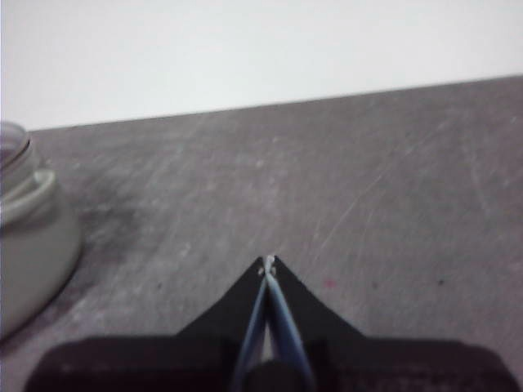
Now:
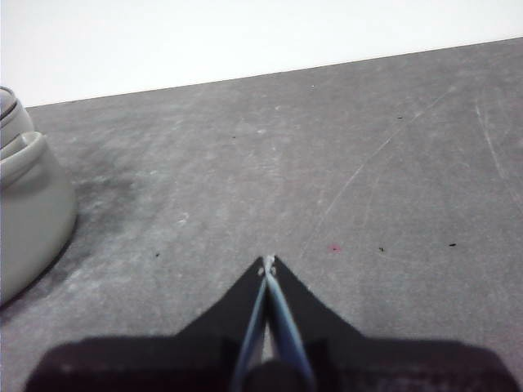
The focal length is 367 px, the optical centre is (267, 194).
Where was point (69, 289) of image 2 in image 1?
[75, 319]
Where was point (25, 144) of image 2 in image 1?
[38, 183]
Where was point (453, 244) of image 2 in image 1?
[441, 283]
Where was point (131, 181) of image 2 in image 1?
[134, 211]
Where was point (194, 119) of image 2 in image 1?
[194, 148]
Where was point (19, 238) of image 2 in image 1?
[29, 271]
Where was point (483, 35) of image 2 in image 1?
[471, 74]
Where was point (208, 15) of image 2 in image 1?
[210, 49]
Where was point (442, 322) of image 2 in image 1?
hidden
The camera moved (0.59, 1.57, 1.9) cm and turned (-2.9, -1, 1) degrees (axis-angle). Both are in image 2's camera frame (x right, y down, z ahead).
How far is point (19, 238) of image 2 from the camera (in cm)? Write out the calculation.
Same point in image 1: (29, 271)
Lens distortion: small
Without the rotation = (29, 271) rotated by (2.9, 1, -1) degrees = (41, 255)
Shift in x = 41 - 19 = 22 px
Pixels from centre = 41 - 267 = -226 px
Depth = (focal length * move right - pixels from centre * move ahead) / shift = (367 * 0.59 - (-226) * 1.9) / 22 = (216.53 - (-429.4)) / 22 = 645.93 / 22 = 29.4 cm
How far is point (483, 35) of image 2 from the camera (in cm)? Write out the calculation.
Same point in image 1: (471, 74)
Lens distortion: small
Without the rotation = (471, 74) rotated by (2.9, 1, -1) degrees = (481, 48)
Shift in y = 48 - 35 = 13 px
Pixels from centre = 48 - 194 = -146 px
Depth = (focal length * move down - pixels from centre * move ahead) / shift = (367 * 1.57 - (-146) * 1.9) / 13 = (576.19 - (-277.4)) / 13 = 853.59 / 13 = 65.7 cm
